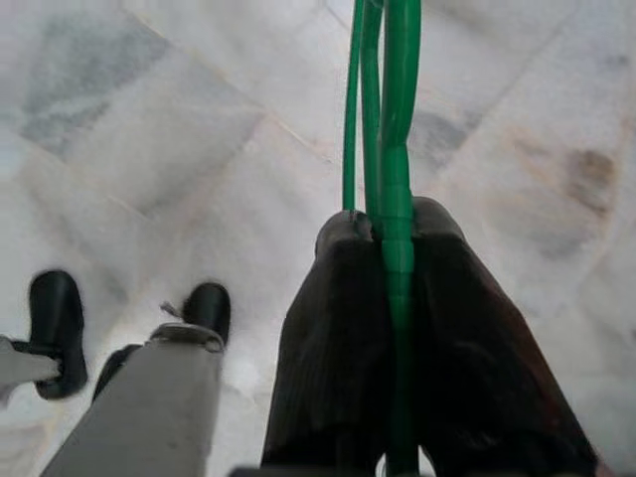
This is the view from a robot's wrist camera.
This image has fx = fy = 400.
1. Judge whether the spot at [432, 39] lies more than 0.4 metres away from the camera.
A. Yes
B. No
A
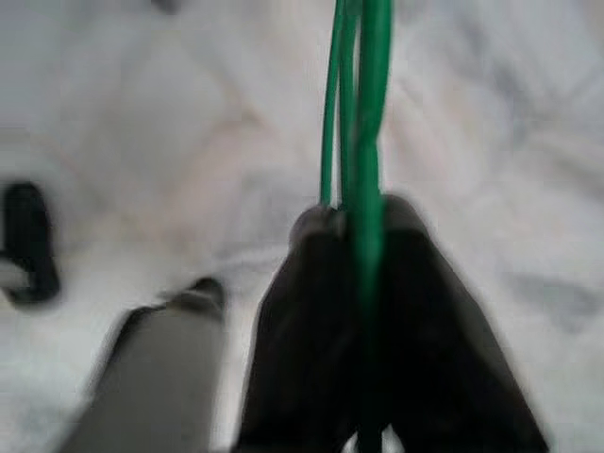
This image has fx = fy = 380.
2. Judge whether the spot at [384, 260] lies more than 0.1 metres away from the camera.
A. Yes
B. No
B
